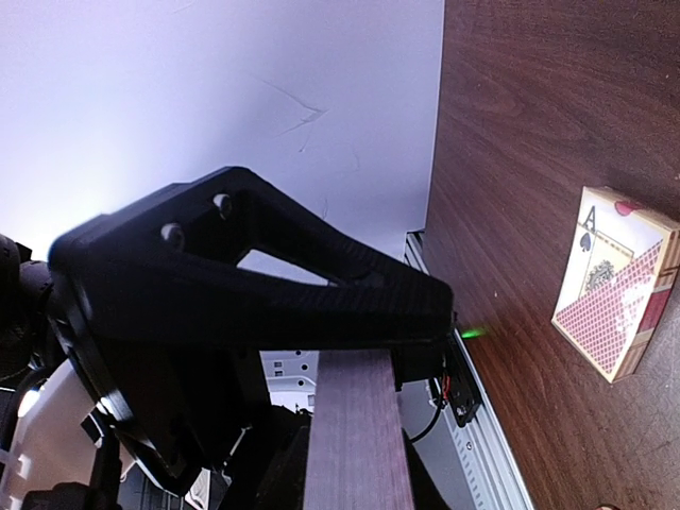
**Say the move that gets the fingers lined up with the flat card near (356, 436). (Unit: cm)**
Just 0.1 centimetres right and 2.3 centimetres up.

